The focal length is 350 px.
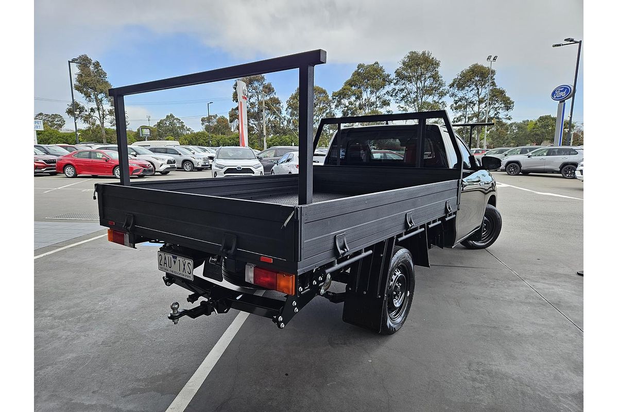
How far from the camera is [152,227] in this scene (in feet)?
8.49

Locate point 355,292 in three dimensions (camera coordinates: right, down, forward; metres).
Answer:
(0.39, 0.71, 2.93)

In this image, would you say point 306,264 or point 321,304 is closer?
point 306,264

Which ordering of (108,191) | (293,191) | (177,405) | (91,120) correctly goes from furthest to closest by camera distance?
(91,120)
(293,191)
(108,191)
(177,405)

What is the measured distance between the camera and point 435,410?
2.23 m

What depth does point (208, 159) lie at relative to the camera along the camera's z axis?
23.3 meters

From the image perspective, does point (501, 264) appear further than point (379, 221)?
Yes

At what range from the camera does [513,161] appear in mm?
21047

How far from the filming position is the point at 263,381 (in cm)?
249

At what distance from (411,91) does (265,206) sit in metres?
35.7

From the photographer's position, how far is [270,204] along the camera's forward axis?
6.15 feet

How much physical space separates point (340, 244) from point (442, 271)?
327 centimetres

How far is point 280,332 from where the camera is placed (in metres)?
3.19

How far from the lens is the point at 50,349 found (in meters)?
2.88

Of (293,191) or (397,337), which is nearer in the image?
(397,337)

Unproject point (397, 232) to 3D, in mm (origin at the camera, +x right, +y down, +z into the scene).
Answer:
(686, 202, 2750)

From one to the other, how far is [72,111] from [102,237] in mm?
36382

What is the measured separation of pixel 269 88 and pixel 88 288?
4421 cm

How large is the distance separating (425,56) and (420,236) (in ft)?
111

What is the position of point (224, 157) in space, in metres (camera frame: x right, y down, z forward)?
(-3.47, -1.97, 14.50)

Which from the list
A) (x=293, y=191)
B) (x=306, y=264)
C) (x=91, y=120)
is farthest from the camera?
(x=91, y=120)

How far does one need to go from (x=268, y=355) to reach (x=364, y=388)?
0.80 metres

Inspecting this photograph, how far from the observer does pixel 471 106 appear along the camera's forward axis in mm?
36719
